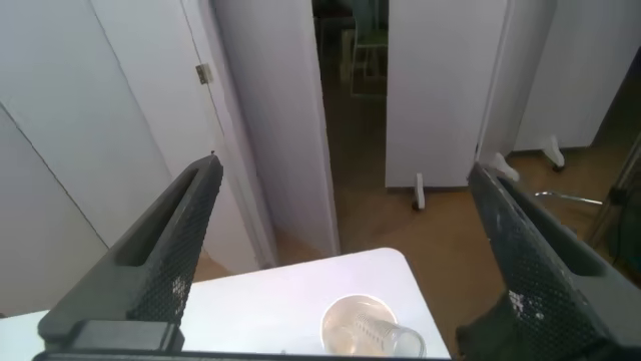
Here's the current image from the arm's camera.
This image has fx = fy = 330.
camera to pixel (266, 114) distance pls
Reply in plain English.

From the lens, pixel (266, 114) is about 101.7cm away.

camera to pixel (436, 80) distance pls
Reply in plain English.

From the lens, pixel (436, 80) is about 122.9cm away.

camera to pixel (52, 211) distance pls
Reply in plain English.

From the lens, pixel (52, 211) is about 118.7cm away.

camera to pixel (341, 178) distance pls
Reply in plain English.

From the lens, pixel (341, 178) is about 171.8cm away.

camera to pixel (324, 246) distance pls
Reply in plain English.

From the lens, pixel (324, 246) is about 133.2cm away.

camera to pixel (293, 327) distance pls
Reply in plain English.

From the lens, pixel (293, 327) is about 41.5cm away.

